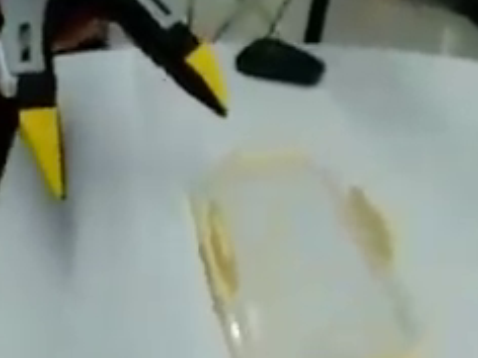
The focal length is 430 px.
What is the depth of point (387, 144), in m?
0.40
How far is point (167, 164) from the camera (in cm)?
31.8
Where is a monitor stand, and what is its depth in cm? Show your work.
Position in the image: (276, 57)
Opposite edges: (241, 51), (322, 72)
Size in pixels = √((322 − 241)² + (72 − 51)²) = 84 px
Real size ≈ 9.3 cm
Distance from the camera = focal length × real size / size in pixels = 430 × 9.3 / 84 = 47.6 cm
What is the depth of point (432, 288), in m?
0.27
